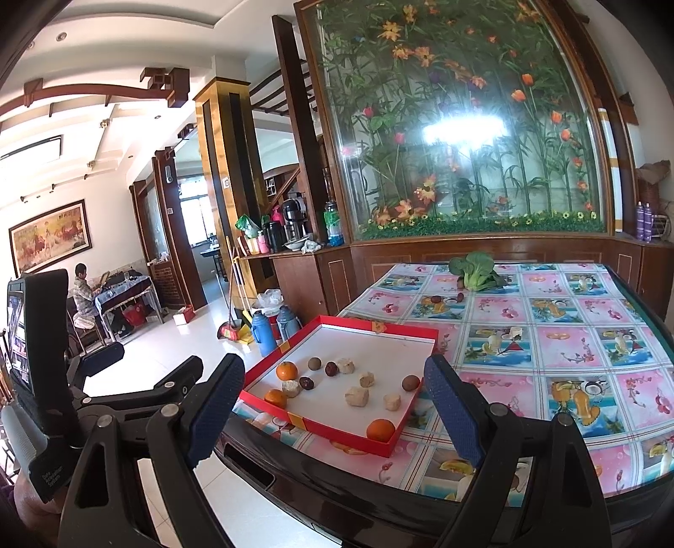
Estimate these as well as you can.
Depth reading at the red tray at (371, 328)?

51 centimeters.

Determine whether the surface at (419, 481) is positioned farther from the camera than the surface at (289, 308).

No.

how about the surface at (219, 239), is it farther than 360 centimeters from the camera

No.

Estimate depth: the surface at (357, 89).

139 centimeters.

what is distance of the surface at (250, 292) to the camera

233 centimeters.

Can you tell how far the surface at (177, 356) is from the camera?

215 centimeters.

